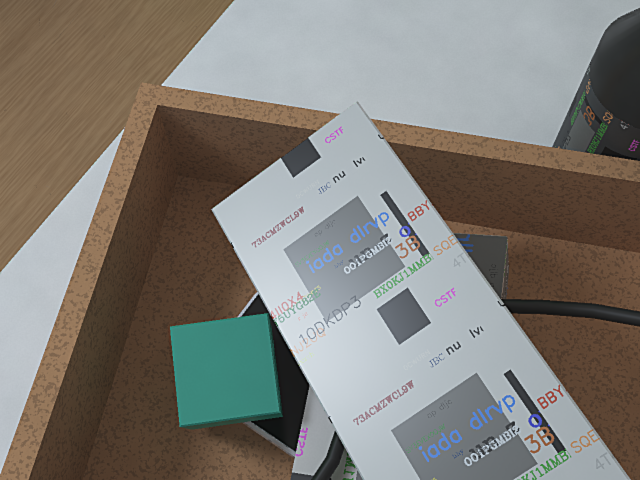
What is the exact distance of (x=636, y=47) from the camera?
15.15 inches

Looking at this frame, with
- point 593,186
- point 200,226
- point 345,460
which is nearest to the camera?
point 345,460

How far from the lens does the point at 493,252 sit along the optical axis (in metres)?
0.418

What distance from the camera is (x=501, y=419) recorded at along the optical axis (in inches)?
11.52

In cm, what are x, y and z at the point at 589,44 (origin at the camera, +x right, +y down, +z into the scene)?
(17.9, -13.0, 55.3)

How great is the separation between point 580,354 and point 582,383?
16 millimetres

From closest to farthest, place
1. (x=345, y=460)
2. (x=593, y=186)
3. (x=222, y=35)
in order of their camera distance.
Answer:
(x=345, y=460)
(x=593, y=186)
(x=222, y=35)

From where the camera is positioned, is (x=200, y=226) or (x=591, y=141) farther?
(x=200, y=226)

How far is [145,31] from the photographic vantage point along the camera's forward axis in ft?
4.523

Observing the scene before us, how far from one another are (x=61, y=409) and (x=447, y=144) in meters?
0.228

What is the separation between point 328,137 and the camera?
35.2cm

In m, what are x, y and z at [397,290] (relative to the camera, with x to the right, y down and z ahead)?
(0.030, 0.019, 0.321)

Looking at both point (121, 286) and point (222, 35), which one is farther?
point (222, 35)

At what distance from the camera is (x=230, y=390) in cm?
38.6

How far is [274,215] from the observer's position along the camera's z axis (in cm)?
35.1

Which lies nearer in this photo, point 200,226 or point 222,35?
point 200,226

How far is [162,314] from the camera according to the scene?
0.463 meters

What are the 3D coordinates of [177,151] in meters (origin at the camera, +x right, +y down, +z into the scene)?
(-0.082, -0.051, 0.479)

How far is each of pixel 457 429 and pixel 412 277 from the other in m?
0.060

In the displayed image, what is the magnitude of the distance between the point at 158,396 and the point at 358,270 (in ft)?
0.549

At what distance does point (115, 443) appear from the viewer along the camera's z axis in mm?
431

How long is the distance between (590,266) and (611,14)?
195 millimetres

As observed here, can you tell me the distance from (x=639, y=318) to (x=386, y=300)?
0.407 feet
